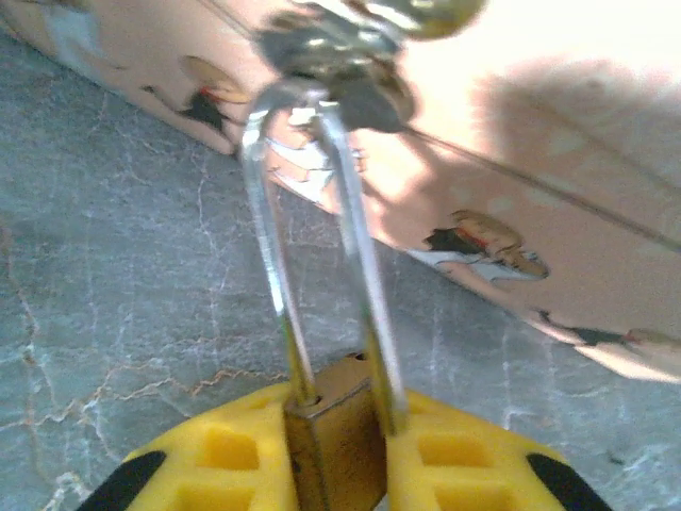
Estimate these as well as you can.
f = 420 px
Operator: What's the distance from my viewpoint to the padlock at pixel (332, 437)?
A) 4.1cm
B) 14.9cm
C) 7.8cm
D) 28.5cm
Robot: C
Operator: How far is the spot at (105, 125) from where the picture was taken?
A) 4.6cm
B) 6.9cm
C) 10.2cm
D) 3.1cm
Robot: C
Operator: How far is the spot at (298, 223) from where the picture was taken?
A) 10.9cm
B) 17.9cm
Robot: A
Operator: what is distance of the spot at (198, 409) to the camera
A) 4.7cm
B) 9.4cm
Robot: B
